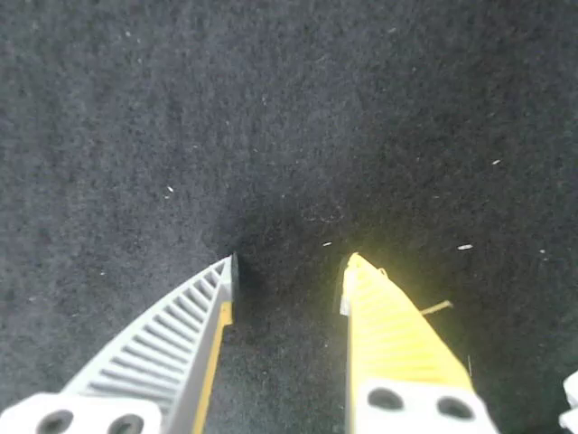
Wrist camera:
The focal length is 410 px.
The plain black table seen at [181, 109] sits 107 millimeters from the camera.
The distance from the camera to pixel [390, 28] comes out to 104 millimeters.
The depth of pixel [114, 316] is 119 millimeters.
A string stretched from pixel [114, 316] to the plain black table seen at [181, 109] would measure 62 millimeters.
From where the picture was taken, pixel [143, 392] is about 75 millimeters away.
The actual distance between pixel [314, 292] and pixel [118, 123] is close to 71 millimeters.
The camera depth at pixel [118, 123] is 108 millimeters.
